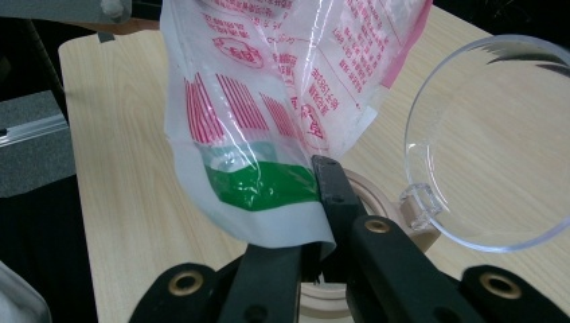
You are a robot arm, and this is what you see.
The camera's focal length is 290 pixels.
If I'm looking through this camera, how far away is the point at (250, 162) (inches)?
It's roughly 2.9 inches from the lens.

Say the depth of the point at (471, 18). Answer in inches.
About 58.7 inches.

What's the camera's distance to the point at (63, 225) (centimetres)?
Depth: 33.1 centimetres.

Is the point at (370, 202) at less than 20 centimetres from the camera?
Yes

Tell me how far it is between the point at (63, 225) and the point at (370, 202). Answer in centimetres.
About 34.8 centimetres.

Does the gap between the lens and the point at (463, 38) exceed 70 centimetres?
No

